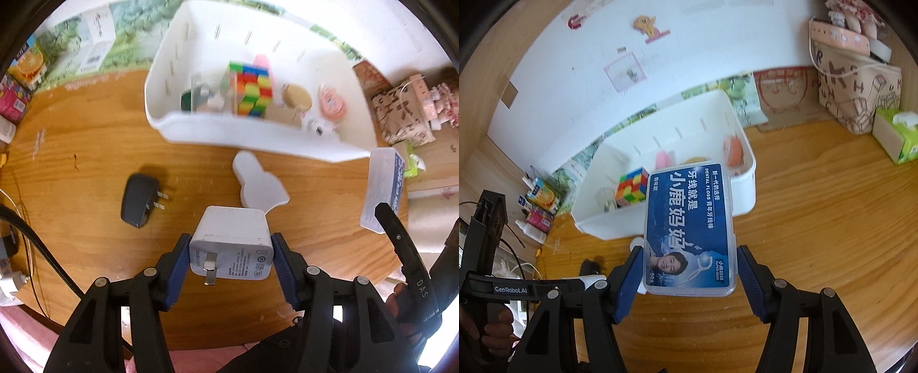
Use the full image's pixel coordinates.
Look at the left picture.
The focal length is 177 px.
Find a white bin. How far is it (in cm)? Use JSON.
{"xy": [258, 138], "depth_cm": 18.7}
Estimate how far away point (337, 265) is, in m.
0.264
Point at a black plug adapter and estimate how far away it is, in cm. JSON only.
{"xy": [140, 201], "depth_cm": 17.4}
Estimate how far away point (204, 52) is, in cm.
23.1
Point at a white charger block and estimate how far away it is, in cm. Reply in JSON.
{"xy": [233, 244], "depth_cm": 9.3}
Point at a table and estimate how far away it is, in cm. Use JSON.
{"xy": [86, 143], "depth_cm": 17.9}
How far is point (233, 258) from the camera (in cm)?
9.6
